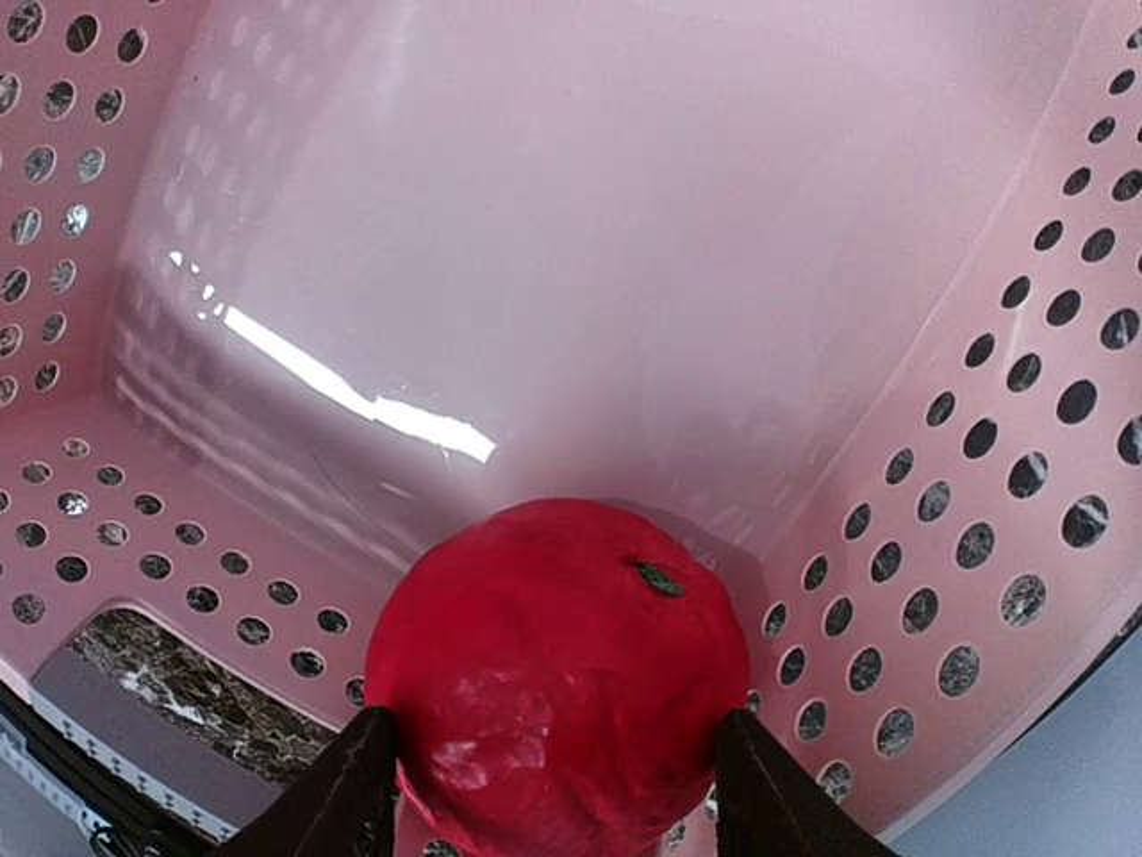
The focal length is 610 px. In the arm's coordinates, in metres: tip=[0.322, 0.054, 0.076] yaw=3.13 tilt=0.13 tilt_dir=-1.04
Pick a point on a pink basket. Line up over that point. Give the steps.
Pink basket: at (775, 275)
Going straight down, the gripper lands at: (556, 740)
Error right in the picture ≈ 0.043 m
Error up in the picture ≈ 0.071 m
Picture right, in the arm's axes = (cos(yaw), sin(yaw)) = (cos(3.13), sin(3.13)) = (-1.000, 0.012)
Picture up, in the arm's axes = (-sin(yaw), cos(yaw)) = (-0.012, -1.000)
Move = error right × picture right + error up × picture up = 0.043 × (-1.000, 0.012) + 0.071 × (-0.012, -1.000) = (-0.044, -0.070) m
Goal = tip + move = (0.322, 0.054) + (-0.044, -0.070) = (0.278, -0.016) m
Distance to move = √((-0.044)² + (-0.070)²) = 0.083 m
Lined up before the move (within 0.02 m)? 0.083 ≥ 0.02, so no
